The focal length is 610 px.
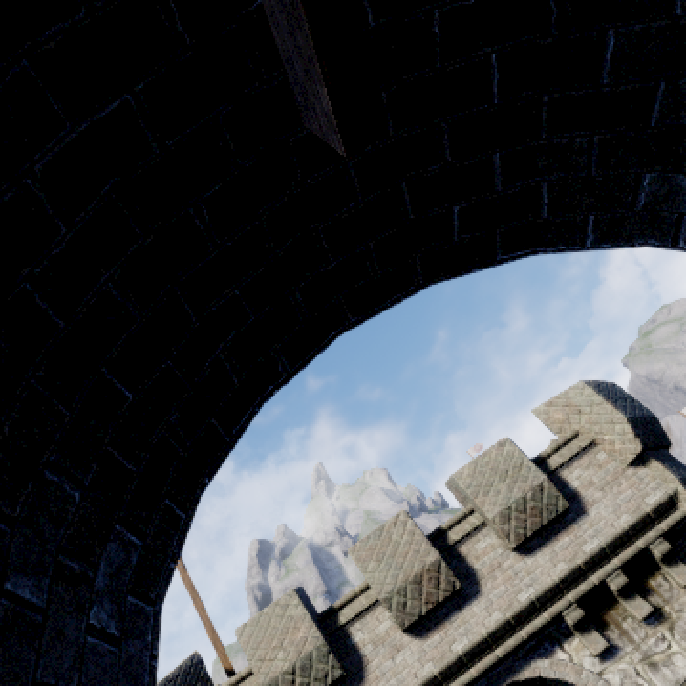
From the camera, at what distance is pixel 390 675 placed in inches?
394

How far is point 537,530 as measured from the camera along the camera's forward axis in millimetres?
10764

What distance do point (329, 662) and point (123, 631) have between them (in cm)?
959

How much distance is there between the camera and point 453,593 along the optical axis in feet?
34.2

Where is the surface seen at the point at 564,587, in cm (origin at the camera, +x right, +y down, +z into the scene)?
(395, 440, 1027)

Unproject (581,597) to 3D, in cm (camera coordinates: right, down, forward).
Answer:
(421, 452, 1013)

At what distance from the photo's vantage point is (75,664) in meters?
1.53

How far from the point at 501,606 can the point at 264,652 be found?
432 cm

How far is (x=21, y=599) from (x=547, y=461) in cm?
1166

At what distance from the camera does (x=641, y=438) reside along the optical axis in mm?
11251

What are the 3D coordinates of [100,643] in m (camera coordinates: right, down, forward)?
(-0.69, 0.86, 1.65)

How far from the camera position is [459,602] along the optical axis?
10.5 m

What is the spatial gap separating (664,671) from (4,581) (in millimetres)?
11220

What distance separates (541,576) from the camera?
10.4 m

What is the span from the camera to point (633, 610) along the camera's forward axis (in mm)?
9973

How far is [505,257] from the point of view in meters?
2.58
